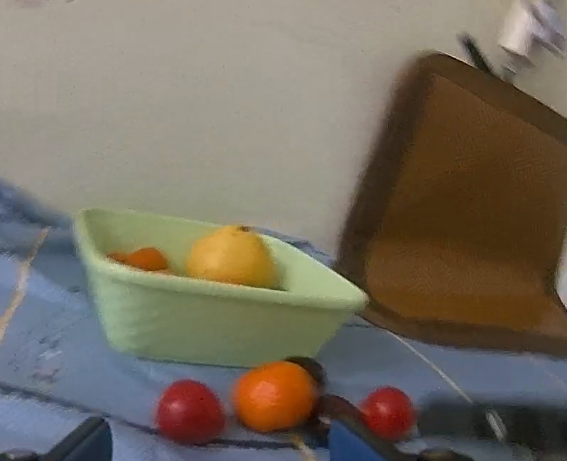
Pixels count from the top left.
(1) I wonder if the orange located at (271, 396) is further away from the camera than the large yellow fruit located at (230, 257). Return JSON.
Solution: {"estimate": false}
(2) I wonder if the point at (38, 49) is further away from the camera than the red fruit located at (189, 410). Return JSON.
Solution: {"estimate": true}
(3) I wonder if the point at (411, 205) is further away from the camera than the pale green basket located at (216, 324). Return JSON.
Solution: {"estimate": true}
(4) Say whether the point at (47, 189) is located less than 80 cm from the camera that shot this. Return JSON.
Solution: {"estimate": true}
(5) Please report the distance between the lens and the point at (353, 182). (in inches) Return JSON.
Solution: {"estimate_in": 21.1}
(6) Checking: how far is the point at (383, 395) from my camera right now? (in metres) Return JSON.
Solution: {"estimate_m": 0.263}
